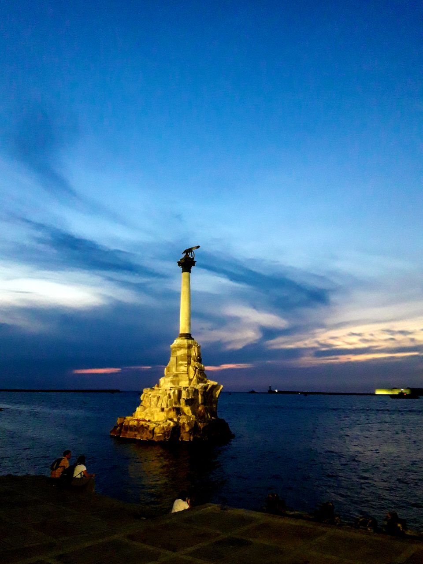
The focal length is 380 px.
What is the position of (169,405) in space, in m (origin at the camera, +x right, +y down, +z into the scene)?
(-4.24, 12.54, 38.50)

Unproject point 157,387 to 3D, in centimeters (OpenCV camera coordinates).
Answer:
(-602, 1168, 4184)

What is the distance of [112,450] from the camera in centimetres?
3394

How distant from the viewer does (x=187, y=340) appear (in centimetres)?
4228

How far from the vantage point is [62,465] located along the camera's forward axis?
1176 centimetres

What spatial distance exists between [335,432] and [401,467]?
26.8m

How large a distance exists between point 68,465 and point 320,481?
58.8 feet

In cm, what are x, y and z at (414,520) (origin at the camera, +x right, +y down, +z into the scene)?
(916, 1074, 1703)

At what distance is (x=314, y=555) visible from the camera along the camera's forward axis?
17.7ft

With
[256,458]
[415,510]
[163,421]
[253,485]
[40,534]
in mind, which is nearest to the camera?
[40,534]

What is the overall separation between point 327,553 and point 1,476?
11.3m

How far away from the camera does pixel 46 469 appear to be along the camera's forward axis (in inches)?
1050

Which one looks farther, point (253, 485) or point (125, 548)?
point (253, 485)

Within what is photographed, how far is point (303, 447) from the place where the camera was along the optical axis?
3984 cm

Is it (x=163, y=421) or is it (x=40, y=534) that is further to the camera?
(x=163, y=421)

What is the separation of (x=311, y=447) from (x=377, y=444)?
857 centimetres

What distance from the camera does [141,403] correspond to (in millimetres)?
41406

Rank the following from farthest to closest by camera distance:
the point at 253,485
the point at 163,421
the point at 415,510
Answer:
the point at 163,421, the point at 253,485, the point at 415,510

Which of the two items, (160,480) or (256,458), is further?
(256,458)

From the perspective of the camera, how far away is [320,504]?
18703mm

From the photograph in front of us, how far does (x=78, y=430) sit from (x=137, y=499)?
124 feet

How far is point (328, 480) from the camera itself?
960 inches

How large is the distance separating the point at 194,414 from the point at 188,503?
3144 centimetres
